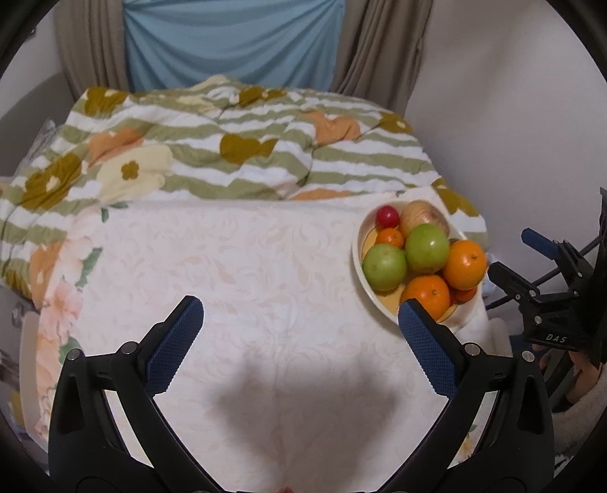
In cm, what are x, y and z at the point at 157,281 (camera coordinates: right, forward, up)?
(-17.1, 23.5, -5.9)

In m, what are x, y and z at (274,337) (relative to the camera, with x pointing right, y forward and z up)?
(-0.028, 0.221, -0.107)

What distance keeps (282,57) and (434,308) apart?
1.433 m

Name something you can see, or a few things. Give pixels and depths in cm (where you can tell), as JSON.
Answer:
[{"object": "wall", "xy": [512, 114]}, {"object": "green-striped flowered quilt", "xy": [247, 152], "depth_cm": 63.5}, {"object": "pale floral cloth", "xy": [228, 266], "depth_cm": 26.2}]

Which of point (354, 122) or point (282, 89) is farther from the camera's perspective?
point (282, 89)

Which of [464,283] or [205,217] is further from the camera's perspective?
[205,217]

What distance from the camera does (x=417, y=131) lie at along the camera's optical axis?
1065mm

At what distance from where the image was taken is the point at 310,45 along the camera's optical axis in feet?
3.429

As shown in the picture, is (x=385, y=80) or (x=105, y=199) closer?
(x=105, y=199)

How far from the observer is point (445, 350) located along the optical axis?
0.212 feet

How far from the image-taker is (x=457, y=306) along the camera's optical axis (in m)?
0.249

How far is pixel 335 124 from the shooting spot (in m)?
0.807

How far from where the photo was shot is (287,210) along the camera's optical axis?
0.324 m

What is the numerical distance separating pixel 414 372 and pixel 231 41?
1.541 m

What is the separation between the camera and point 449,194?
538 mm

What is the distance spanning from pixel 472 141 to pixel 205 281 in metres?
1.003

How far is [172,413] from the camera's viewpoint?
15.2cm

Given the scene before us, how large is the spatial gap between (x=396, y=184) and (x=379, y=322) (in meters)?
0.462
